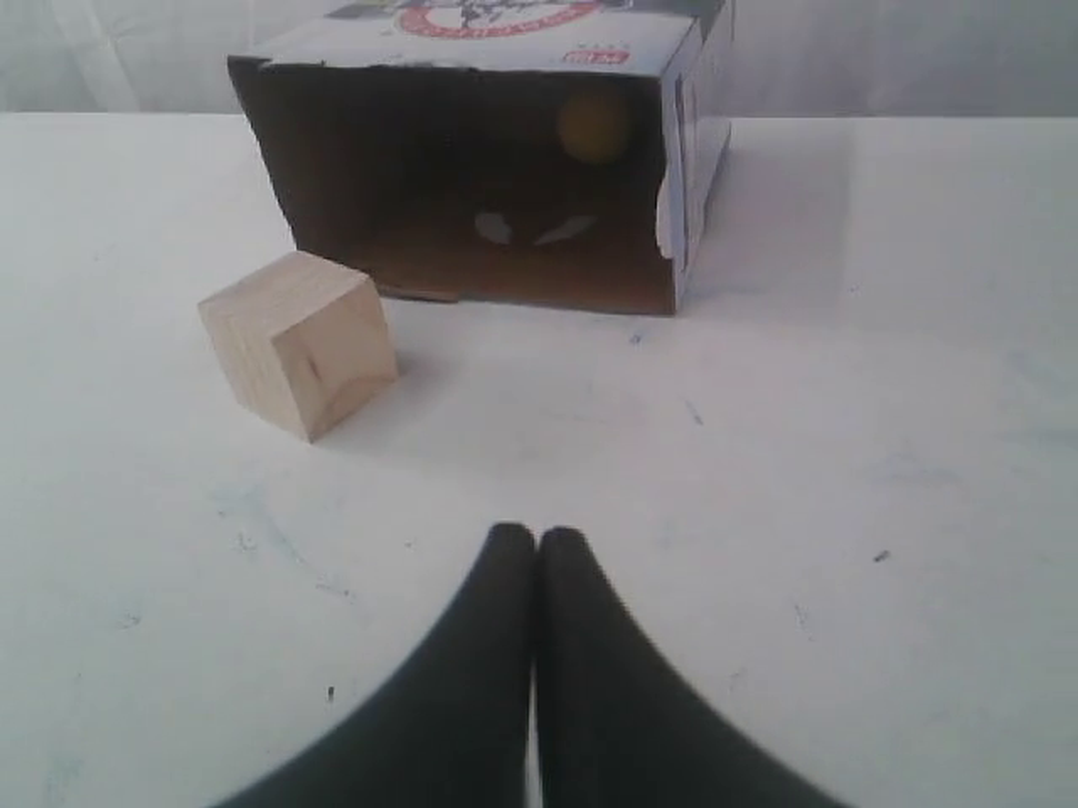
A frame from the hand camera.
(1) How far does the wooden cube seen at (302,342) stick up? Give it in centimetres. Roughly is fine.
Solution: ~6 cm
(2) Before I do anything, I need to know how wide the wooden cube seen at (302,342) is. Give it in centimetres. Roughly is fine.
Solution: ~9 cm
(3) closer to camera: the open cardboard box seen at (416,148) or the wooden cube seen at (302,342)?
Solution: the wooden cube
